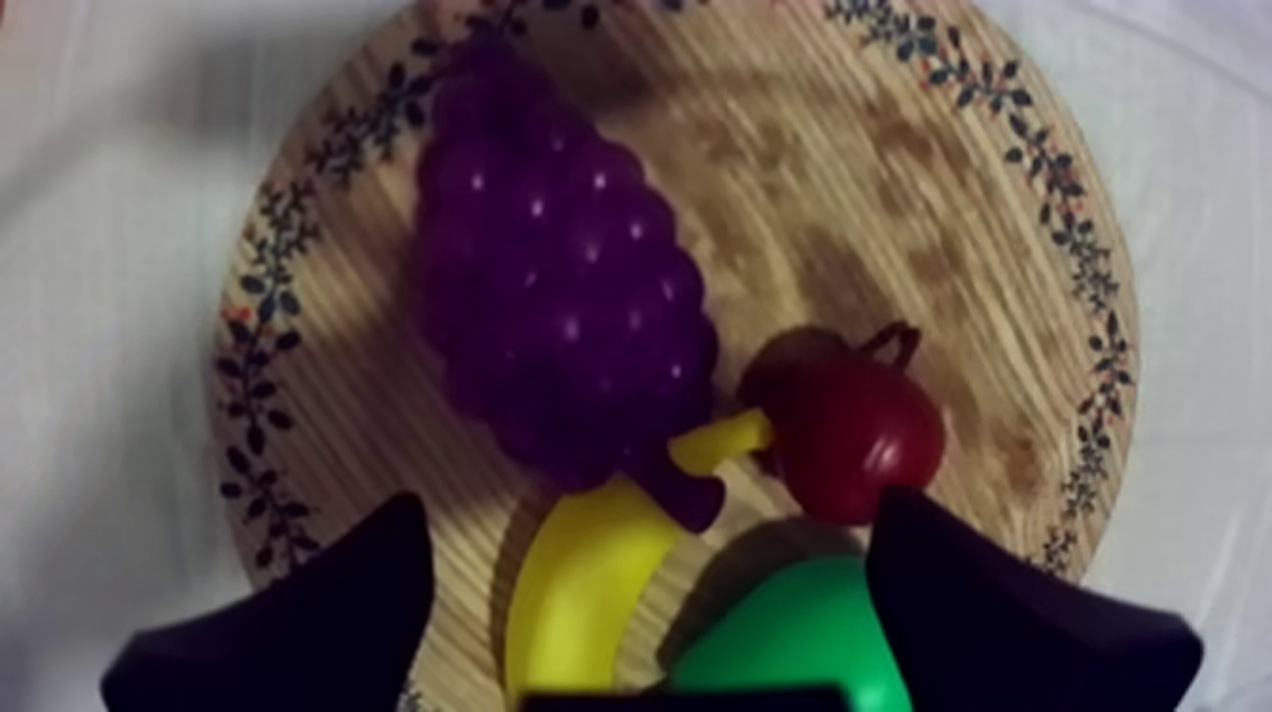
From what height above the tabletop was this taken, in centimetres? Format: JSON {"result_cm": 21.6}
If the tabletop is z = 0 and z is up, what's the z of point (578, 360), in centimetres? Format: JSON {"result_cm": 5.0}
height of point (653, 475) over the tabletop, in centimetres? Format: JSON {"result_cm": 3.8}
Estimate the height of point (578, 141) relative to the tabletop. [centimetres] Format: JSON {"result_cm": 4.3}
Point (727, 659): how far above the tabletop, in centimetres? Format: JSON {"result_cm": 3.2}
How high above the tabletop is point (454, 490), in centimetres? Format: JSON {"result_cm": 0.0}
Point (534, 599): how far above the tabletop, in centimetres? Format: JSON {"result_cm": 3.2}
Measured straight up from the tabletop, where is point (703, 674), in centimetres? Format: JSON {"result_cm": 2.6}
